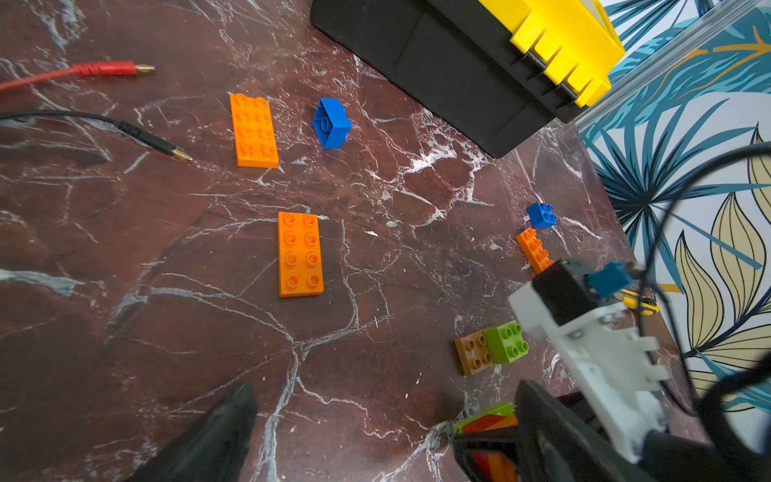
Would it be false to say the lime green brick at 507,347 is to the left of the small blue brick at 333,124 from the camera's view?
=> yes
After a horizontal flip of the image, would the lime green brick at 507,347 sit on the right side of the small blue brick at 333,124?
=> no
